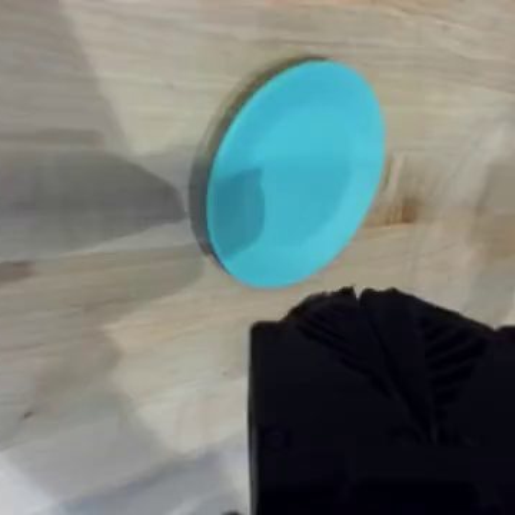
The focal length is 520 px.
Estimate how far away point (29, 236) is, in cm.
19.4
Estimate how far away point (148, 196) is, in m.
0.22
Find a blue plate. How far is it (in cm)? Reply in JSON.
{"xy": [301, 152], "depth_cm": 25.1}
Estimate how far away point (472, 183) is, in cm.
37.8
